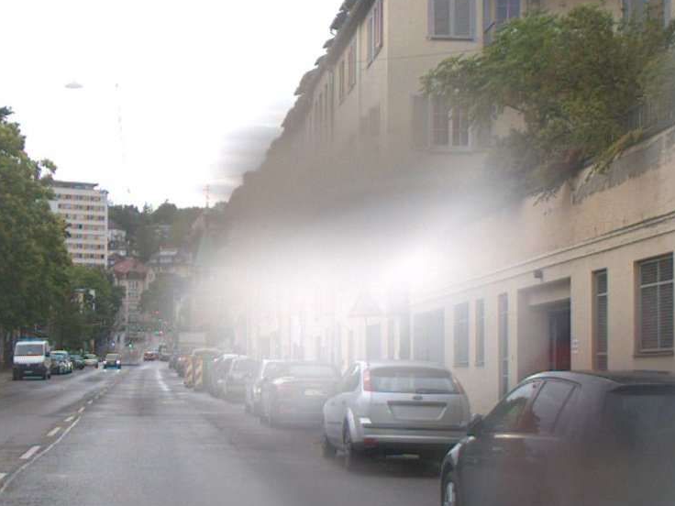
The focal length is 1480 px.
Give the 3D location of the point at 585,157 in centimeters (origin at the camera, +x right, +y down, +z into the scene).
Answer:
(418, -154, 2586)

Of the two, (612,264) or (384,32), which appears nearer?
(612,264)

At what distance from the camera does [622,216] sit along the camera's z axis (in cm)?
2383

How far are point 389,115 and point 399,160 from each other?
1367 mm

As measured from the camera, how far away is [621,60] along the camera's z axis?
23.7 meters

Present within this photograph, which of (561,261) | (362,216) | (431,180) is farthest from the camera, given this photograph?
(362,216)

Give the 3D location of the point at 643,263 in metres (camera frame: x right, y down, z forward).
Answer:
(4.65, 0.16, 23.26)

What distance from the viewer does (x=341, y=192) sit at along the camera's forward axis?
2269 inches

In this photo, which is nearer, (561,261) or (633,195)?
(633,195)

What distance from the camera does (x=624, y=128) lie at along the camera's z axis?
24309 millimetres

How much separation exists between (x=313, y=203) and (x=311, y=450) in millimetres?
45526

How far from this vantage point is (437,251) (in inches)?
1520

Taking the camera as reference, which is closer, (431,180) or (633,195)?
(633,195)

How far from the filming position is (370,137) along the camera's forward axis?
4877 cm

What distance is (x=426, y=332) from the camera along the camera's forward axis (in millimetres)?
41892

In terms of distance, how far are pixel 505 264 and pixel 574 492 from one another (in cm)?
2201

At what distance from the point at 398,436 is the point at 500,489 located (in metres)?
9.18

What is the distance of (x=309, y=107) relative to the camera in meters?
69.8

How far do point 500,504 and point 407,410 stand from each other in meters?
9.06

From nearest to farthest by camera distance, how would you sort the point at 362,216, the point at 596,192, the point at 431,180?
the point at 596,192 → the point at 431,180 → the point at 362,216

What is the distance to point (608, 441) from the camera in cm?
935

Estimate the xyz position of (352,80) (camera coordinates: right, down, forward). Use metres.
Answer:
(0.53, -6.01, 54.93)

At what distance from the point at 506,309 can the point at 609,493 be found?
73.9ft
